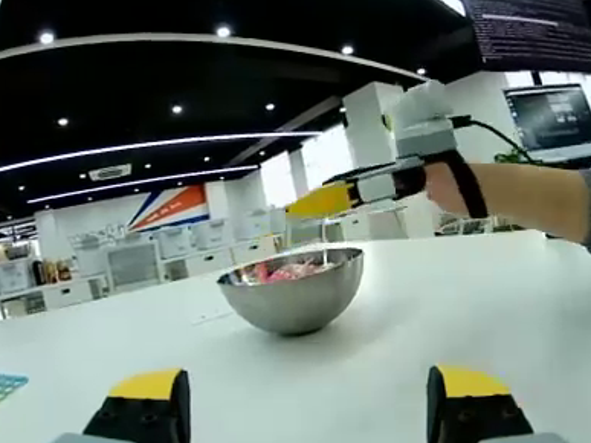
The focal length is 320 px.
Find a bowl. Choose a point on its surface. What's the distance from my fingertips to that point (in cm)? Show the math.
Where the fingertips would meet: at (302, 342), depth ~ 12.4 cm
Bowl: at (303, 304), depth ~ 34.8 cm
Forward = object depth - fingertip depth = 34.8 - 12.4 = 22.4 cm
Right of the fingertips ~ -0.4 cm
Down from the fingertips ~ 4.5 cm
Total distance = sqrt(forward**2 + right**2 + down**2) = sqrt(22.4**2 + (-0.4)**2 + 4.5**2) = 22.9 cm
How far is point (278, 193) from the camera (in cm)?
616.2
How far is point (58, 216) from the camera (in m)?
5.43
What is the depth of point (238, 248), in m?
2.62
